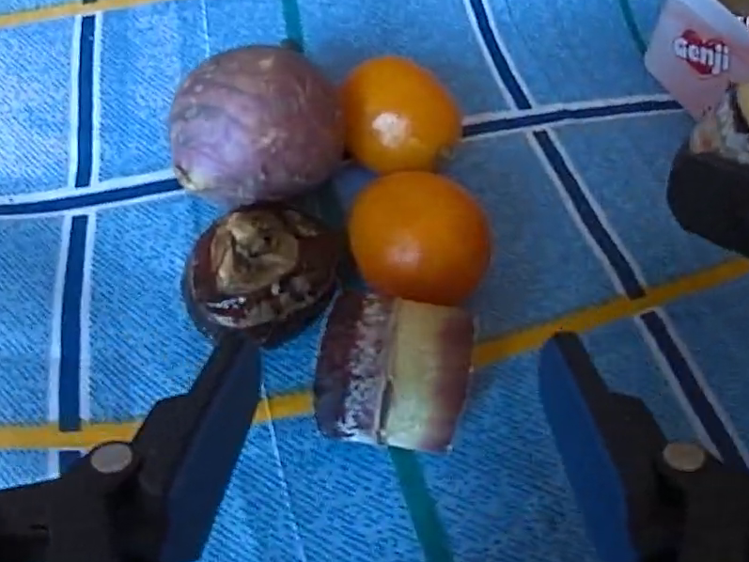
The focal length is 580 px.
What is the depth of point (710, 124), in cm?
12.1
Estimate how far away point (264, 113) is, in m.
0.134
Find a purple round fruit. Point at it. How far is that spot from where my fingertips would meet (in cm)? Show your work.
Where the fingertips would meet: at (397, 348), depth: about 13.1 cm
Purple round fruit: at (257, 120), depth: about 13.3 cm
Ahead = object depth - fingertip depth = 13.3 - 13.1 = 0.2 cm
Right of the fingertips: about -3.3 cm
Down from the fingertips: about -5.3 cm
Total distance = sqrt(ahead^2 + right^2 + down^2) = sqrt(0.2^2 + (-3.3)^2 + (-5.3)^2) = 6.2 cm
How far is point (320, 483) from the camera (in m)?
0.116
